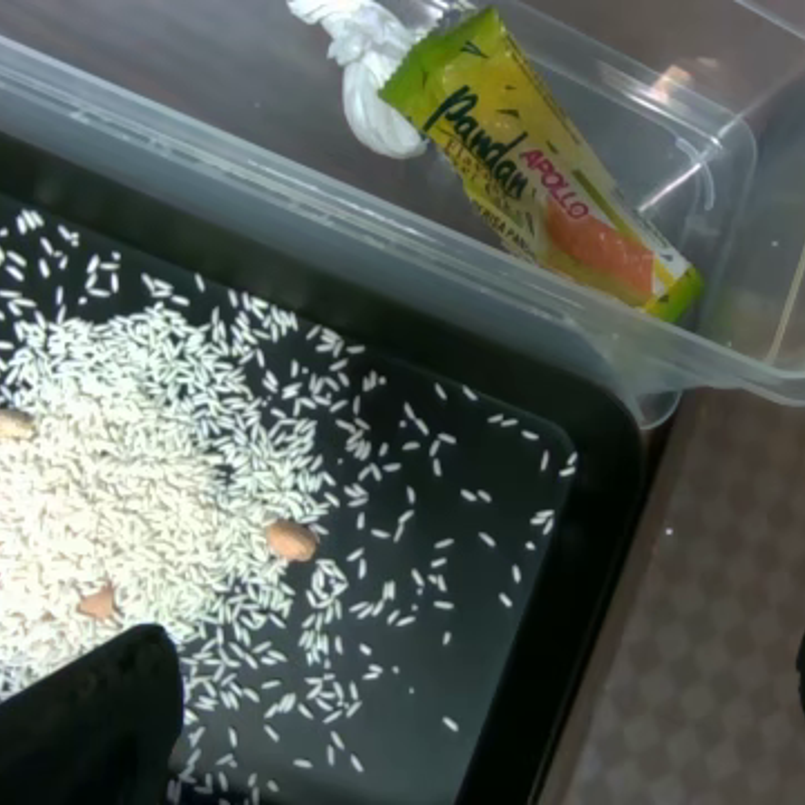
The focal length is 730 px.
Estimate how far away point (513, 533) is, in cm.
26.9
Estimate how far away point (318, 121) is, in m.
0.269
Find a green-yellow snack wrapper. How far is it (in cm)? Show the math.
Location: (468, 92)
Endpoints: (492, 226), (589, 146)
Span in the image = √((589 - 492)² + (226 - 146)²) = 126 px
True span ≈ 4.4 cm
Depth = focal length × true span / span in the image = 730 × 4.4 / 126 = 25.5 cm
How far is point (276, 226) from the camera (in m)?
0.199
